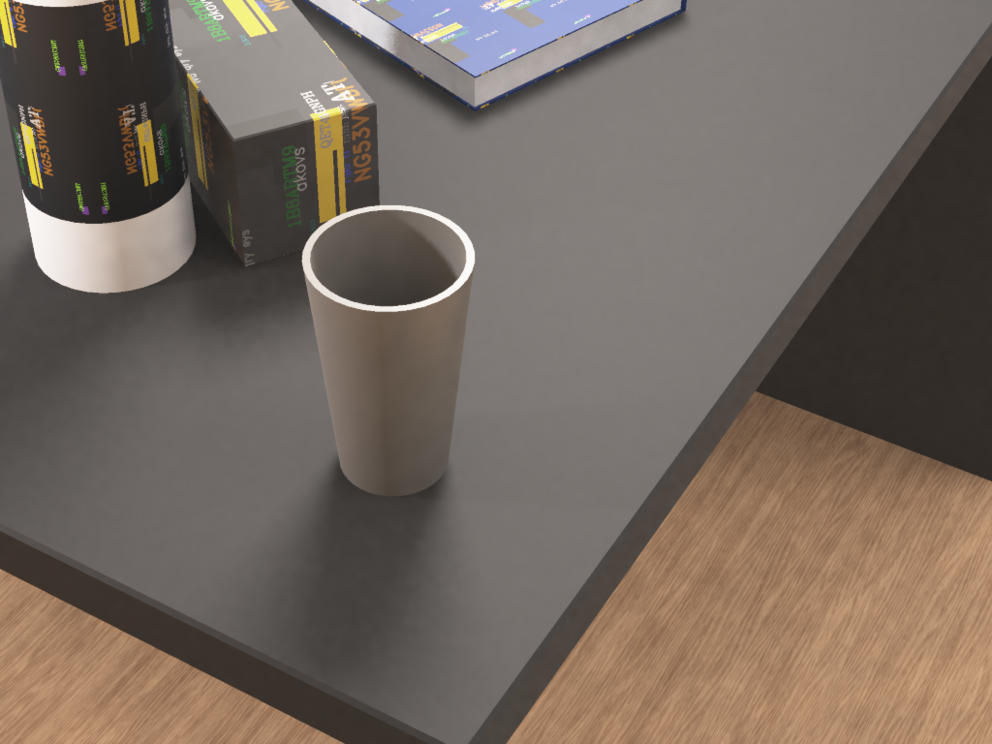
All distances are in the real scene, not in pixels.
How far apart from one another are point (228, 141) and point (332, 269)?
0.13 metres

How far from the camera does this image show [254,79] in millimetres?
825

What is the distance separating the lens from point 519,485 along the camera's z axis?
73.2 centimetres

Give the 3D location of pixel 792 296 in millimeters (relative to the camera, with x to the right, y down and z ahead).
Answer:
(139, -35, 828)

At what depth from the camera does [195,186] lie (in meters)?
0.88

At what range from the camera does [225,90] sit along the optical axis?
32.21 inches

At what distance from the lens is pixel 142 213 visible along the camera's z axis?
2.621ft

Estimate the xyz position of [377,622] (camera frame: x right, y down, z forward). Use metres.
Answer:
(-0.045, 0.096, 0.677)

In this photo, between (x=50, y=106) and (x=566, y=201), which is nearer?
(x=50, y=106)

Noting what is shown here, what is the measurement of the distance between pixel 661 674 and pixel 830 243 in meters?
0.93

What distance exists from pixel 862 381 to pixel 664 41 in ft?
3.29

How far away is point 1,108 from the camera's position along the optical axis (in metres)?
0.93

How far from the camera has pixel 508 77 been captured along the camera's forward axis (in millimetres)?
946

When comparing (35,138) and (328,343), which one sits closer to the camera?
(328,343)

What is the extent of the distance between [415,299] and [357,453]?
0.07m

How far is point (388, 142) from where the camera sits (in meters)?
0.92

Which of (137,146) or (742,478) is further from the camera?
(742,478)
